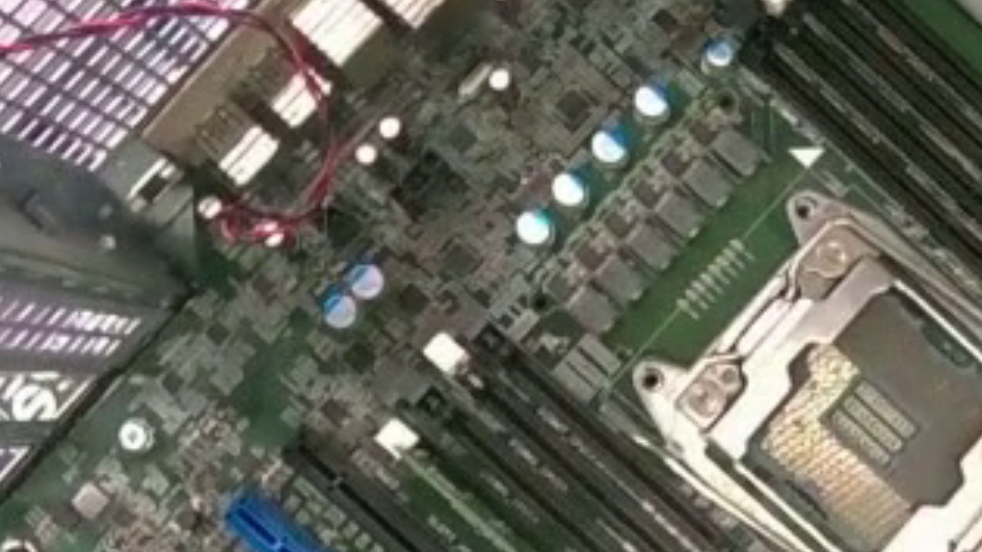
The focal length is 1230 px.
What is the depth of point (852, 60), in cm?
30.5
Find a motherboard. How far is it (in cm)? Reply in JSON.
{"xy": [731, 406], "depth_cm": 29.6}
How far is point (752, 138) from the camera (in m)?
0.305
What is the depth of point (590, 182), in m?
0.303
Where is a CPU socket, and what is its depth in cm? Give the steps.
Location: (883, 428)
Endpoints: (776, 541), (968, 295)
Apparent size = √((968 − 776)² + (541 − 295)²) = 312 px
Real size ≈ 7.6 cm
Distance = focal length × real size ÷ apparent size = 1230 × 7.6 ÷ 312 = 30.0 cm
